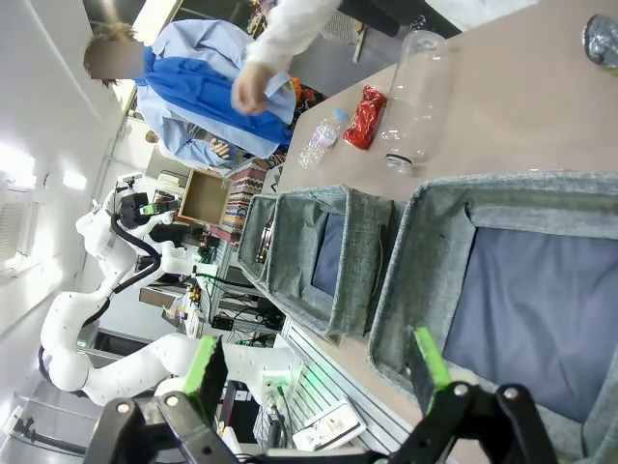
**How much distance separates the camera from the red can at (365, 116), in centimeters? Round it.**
About 64 centimeters.

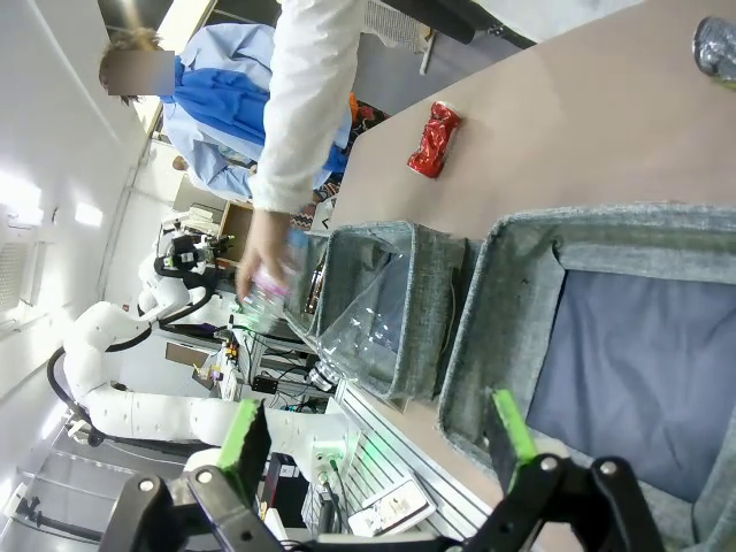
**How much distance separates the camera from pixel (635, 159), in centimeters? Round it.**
About 33 centimeters.

